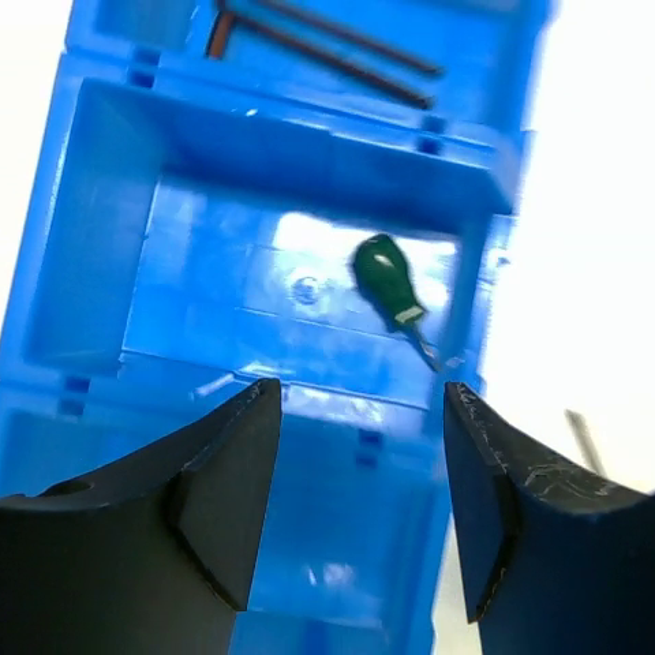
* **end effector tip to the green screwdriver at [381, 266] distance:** 8 in.
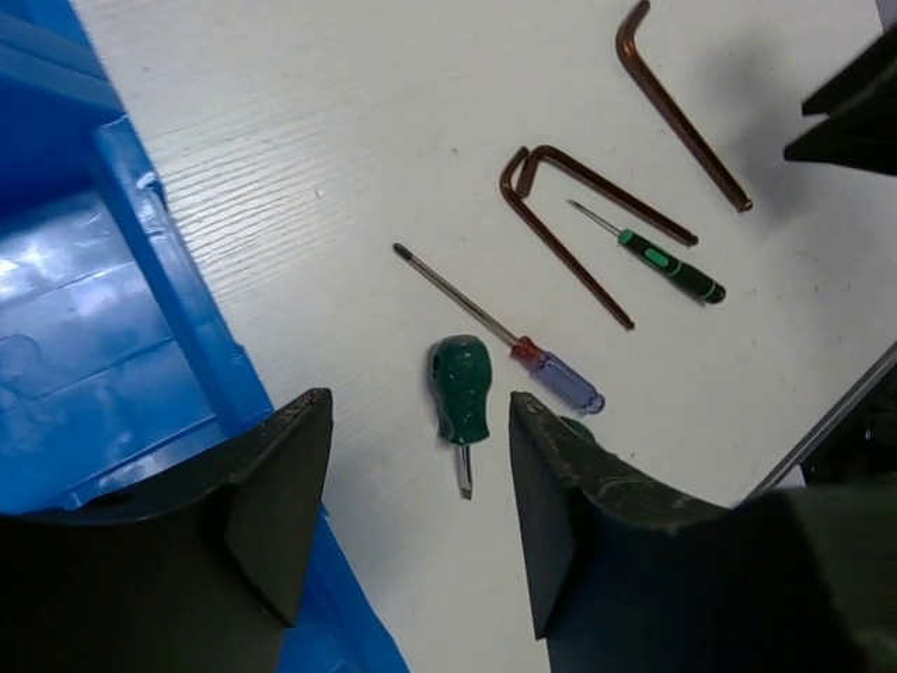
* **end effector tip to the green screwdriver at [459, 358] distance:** 6 in.
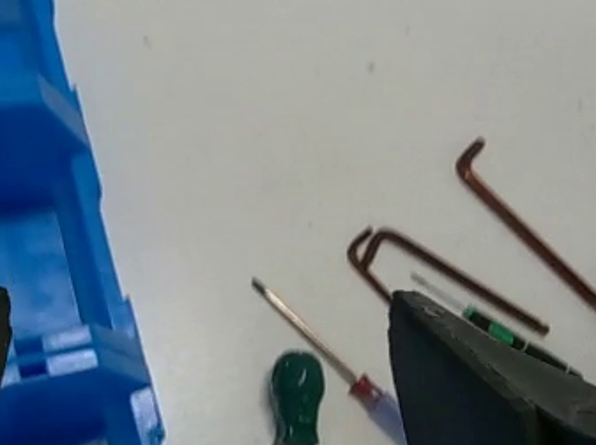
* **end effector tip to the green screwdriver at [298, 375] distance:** 12 in.
